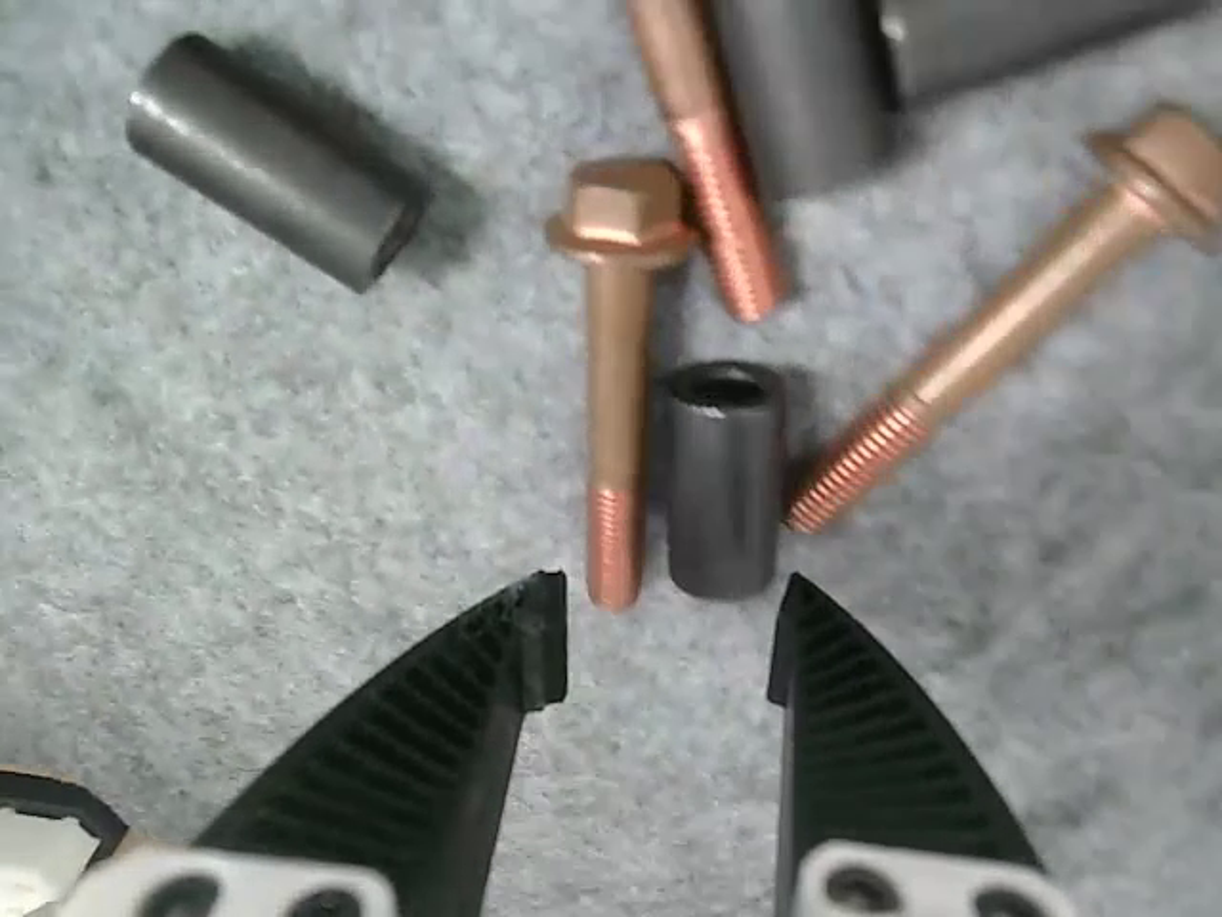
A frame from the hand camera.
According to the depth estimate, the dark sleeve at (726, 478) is 127mm from the camera.
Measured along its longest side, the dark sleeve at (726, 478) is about 39mm.
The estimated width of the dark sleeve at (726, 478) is 18mm.
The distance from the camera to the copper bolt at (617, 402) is 127mm.
